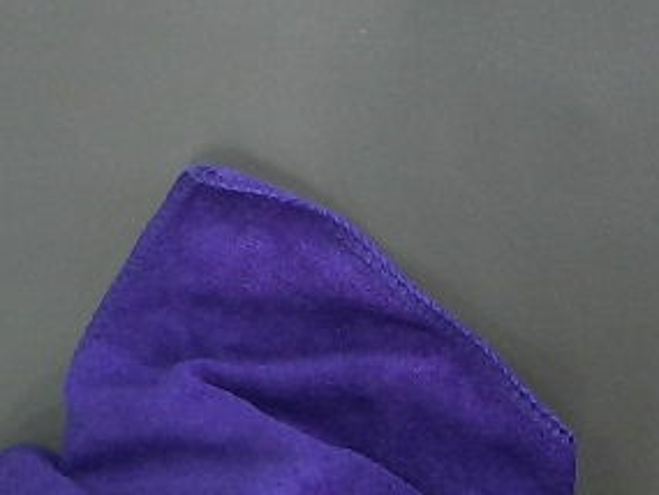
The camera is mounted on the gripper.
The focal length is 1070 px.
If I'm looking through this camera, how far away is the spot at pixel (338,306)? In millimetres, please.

Approximately 352mm.

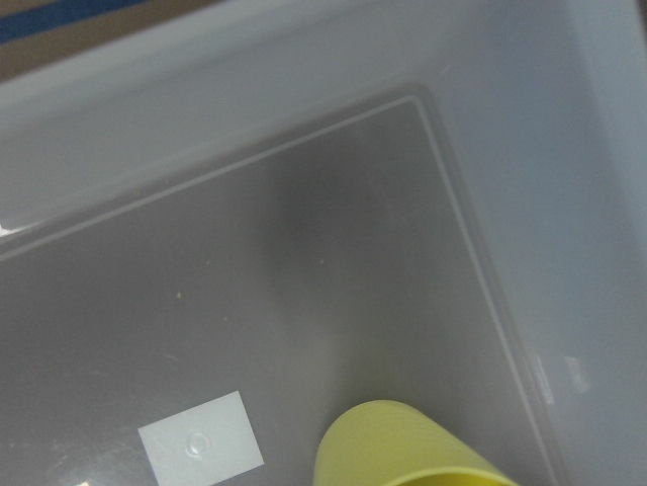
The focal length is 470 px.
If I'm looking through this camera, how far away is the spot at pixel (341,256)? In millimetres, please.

Approximately 206mm.

